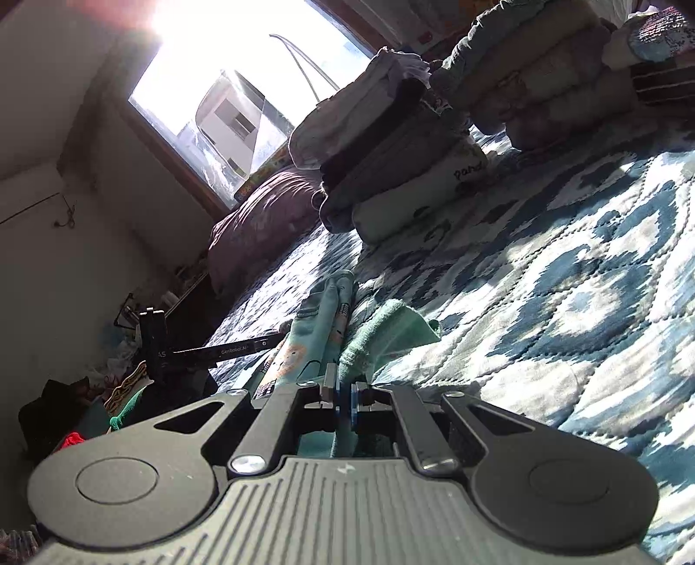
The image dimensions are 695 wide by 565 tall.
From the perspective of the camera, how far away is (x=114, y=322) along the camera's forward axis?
165.3 centimetres

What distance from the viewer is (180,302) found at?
1619mm

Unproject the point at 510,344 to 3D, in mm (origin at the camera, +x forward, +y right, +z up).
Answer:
(150, 86, -26)

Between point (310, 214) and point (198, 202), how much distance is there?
1.091 metres

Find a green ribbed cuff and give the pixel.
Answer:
[391,330]

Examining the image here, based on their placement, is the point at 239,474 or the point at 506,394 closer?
the point at 239,474

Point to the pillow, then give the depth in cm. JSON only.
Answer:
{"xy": [265, 217], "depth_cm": 131.9}

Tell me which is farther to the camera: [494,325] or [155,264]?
[155,264]

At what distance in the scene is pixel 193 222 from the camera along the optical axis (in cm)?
204.2

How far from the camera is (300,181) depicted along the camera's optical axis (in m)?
1.376

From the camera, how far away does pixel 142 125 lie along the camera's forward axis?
1709 millimetres

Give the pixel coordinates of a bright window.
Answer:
(235, 96)

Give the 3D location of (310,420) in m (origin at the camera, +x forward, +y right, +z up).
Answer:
(0.093, -0.010, -0.039)

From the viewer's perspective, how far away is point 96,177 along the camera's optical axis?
193.3 cm

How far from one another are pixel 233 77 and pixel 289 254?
131.8 cm

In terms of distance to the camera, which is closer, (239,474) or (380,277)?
(239,474)

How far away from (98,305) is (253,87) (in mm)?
1686

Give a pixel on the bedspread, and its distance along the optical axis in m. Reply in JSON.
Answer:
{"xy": [565, 283], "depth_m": 0.145}

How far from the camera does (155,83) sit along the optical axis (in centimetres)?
157.9

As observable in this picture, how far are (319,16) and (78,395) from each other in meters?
2.254

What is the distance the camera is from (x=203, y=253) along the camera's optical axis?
2088 mm
